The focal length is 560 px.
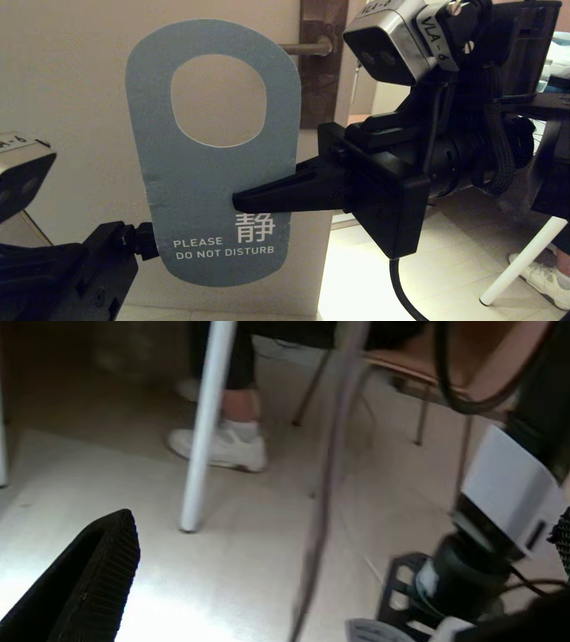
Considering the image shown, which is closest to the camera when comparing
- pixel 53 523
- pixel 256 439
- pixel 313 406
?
pixel 53 523

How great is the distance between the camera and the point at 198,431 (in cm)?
126.0

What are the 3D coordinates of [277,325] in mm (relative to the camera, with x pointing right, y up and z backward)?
(-16, 382, -1458)

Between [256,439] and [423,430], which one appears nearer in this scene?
[256,439]

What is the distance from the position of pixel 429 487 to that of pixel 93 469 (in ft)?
3.565

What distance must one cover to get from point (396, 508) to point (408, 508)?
47mm

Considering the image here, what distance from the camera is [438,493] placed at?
1916 mm

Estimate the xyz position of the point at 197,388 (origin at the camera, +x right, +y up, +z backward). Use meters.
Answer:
(-0.283, 0.295, -1.889)

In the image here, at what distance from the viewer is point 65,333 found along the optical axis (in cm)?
205.8

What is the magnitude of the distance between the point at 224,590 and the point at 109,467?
0.511 meters

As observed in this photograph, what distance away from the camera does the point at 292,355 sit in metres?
2.368

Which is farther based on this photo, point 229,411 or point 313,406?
point 313,406

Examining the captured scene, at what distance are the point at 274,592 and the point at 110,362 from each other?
1.042m

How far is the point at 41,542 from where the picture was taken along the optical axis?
1.286 meters

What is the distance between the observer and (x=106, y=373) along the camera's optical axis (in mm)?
1931

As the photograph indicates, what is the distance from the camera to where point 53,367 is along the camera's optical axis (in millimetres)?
1868

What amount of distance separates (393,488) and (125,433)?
0.854 m

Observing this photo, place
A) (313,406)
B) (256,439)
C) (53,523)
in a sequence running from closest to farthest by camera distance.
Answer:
(53,523)
(256,439)
(313,406)

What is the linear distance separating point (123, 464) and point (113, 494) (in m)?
0.134

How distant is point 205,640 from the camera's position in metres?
1.180

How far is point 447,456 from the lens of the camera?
7.002 ft

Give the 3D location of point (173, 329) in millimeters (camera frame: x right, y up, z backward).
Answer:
(-349, 469, -1846)
